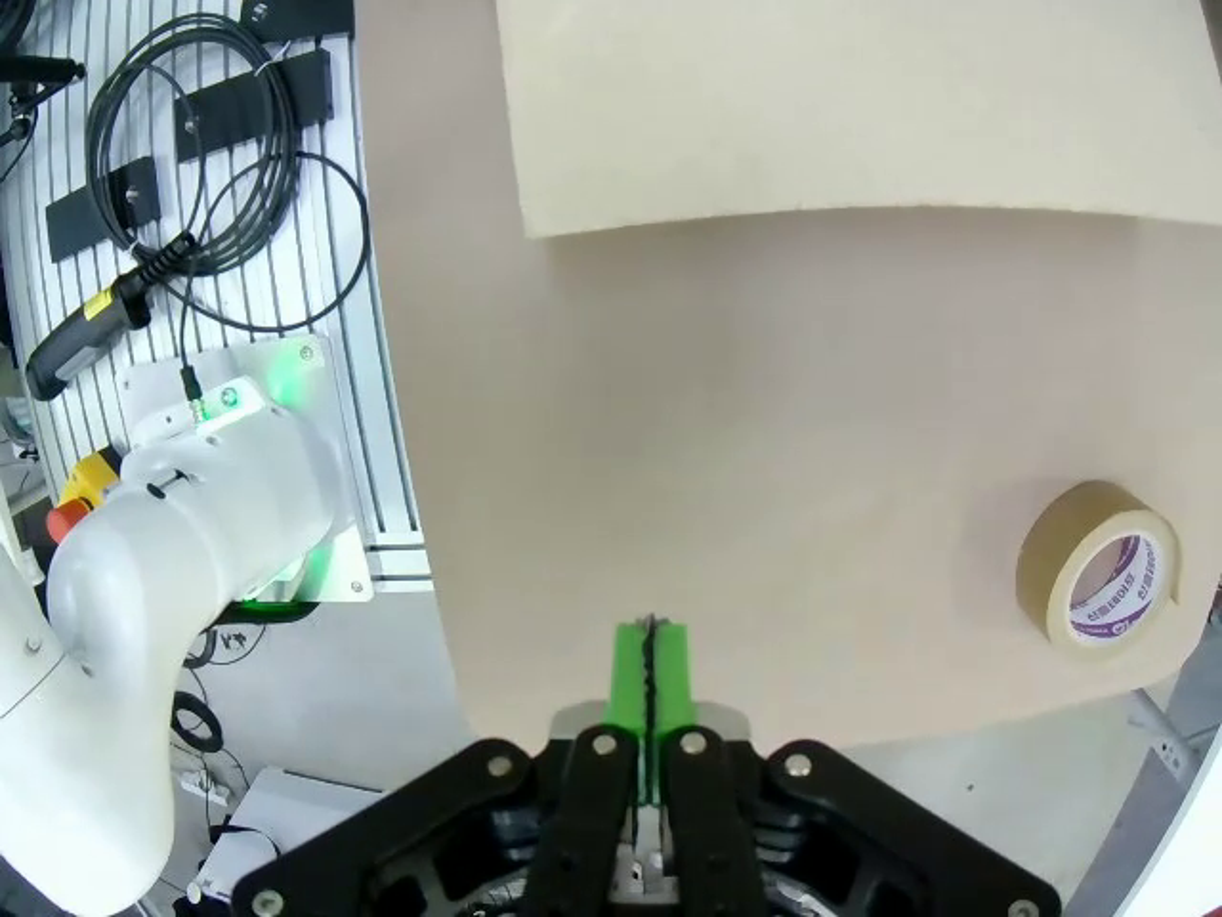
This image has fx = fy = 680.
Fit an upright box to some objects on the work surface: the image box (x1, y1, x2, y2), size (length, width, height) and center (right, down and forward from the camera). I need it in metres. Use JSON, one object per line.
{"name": "beige masking tape roll", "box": [1016, 481, 1180, 659], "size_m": [0.113, 0.103, 0.051], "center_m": [0.314, 0.069, 0.359]}

